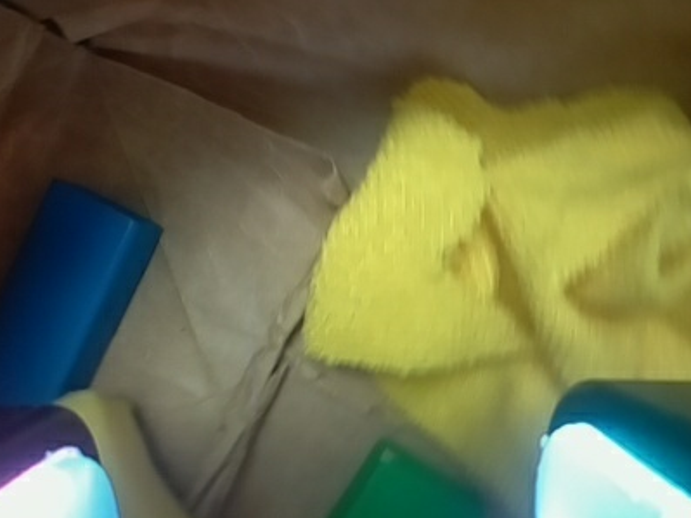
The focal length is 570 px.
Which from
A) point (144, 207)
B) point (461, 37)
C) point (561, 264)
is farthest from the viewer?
point (144, 207)

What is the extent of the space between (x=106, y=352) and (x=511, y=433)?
10.5cm

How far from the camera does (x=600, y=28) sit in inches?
4.61

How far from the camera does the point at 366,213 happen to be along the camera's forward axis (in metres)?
0.119

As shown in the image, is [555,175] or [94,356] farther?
[94,356]

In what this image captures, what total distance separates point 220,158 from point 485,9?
0.075 m

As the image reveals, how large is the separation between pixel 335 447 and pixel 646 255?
0.282 feet

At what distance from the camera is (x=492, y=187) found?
11.9 centimetres

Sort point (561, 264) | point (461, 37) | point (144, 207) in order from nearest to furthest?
point (561, 264) < point (461, 37) < point (144, 207)

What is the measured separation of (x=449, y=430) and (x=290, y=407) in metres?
0.040

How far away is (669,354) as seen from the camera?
119 millimetres

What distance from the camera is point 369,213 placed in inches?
4.69

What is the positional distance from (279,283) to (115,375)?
0.171 feet

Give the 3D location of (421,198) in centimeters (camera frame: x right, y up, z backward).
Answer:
(1.6, 1.2, -11.8)

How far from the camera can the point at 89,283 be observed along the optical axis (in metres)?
0.141

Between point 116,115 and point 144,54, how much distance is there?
19 mm

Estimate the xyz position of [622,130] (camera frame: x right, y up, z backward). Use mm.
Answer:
(58, 27, -121)

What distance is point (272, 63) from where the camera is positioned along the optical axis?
0.149m

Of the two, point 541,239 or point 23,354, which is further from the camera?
point 23,354

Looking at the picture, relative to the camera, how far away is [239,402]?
0.485 ft

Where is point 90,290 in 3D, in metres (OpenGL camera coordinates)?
(-0.065, -0.008, -0.141)

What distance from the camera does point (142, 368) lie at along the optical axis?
0.494 feet
